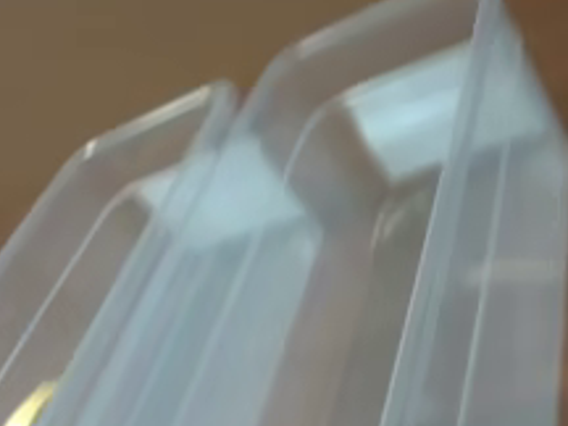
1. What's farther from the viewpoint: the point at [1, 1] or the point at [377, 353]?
The point at [1, 1], I'd say.
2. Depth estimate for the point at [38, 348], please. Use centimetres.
I'd estimate 46.5 cm.
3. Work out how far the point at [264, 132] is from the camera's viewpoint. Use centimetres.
About 42.9 cm.
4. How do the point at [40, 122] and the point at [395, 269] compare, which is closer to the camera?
Pretty sure it's the point at [395, 269].
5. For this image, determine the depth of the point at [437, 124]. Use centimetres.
The depth is 41.8 cm.
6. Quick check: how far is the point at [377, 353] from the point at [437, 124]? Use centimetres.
Close to 11.9 cm.
